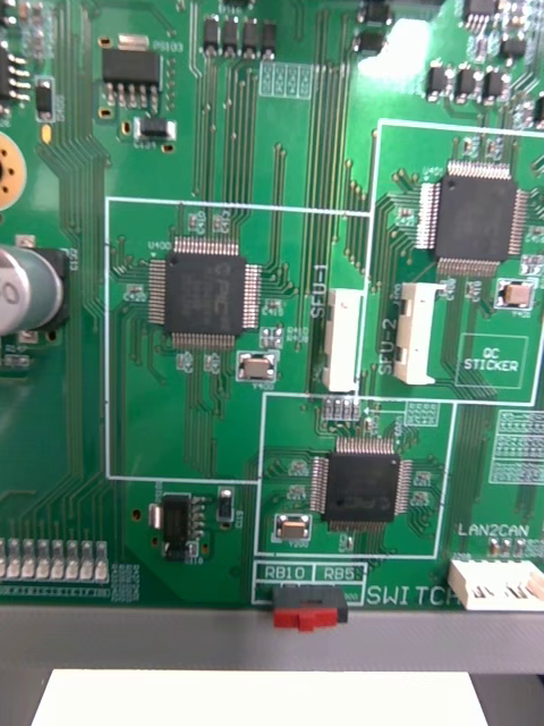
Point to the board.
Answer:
(147, 171)

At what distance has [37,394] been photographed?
0.683ft

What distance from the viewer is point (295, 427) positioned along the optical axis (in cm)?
21.7

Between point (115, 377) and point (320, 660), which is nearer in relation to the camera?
point (115, 377)

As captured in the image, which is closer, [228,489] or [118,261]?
[118,261]

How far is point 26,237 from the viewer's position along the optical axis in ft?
0.643

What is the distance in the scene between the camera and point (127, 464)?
21.6 centimetres

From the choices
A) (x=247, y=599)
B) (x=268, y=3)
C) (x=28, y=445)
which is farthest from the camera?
(x=247, y=599)

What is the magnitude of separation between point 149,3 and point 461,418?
0.232 meters

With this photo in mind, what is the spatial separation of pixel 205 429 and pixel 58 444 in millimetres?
71

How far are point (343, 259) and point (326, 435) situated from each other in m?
0.084

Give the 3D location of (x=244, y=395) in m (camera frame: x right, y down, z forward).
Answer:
(-0.010, 0.015, 0.213)

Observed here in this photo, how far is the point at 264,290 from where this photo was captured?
0.673 ft

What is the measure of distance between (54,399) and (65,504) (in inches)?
2.08

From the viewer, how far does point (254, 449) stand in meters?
0.218

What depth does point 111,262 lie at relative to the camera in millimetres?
200

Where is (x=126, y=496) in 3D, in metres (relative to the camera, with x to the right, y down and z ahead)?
(-0.069, 0.065, 0.219)

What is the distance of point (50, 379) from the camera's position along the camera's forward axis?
0.681 feet
